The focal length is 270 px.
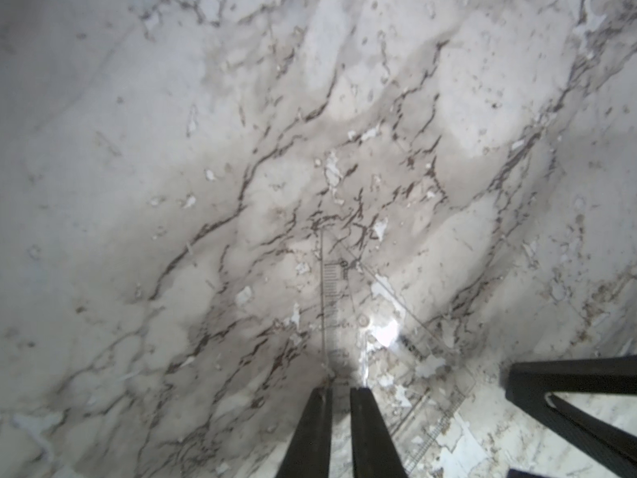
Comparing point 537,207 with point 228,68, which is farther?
point 537,207

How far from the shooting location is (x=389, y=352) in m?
0.094

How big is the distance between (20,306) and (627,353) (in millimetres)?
229

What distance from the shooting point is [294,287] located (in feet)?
0.283

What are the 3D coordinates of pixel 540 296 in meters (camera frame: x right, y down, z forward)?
(0.092, 0.022, 0.105)

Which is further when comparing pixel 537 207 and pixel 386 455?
pixel 537 207

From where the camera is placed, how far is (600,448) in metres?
0.081

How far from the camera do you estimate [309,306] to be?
0.288 ft

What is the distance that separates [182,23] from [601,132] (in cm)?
15.0

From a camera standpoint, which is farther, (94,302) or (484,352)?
(484,352)

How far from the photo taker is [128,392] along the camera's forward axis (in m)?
0.082

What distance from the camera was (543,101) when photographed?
0.095m

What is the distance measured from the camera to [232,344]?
0.085 metres

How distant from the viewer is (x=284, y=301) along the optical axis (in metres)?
0.086

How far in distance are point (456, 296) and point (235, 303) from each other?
7.8 cm

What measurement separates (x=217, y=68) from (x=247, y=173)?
0.026 m

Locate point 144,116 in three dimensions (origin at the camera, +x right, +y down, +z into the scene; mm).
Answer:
(-45, -30, 75)

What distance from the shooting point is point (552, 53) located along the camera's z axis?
0.093m

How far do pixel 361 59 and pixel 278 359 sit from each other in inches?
3.54

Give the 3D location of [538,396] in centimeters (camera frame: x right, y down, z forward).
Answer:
(8.5, 5.7, 9.8)

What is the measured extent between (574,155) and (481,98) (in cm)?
4.7
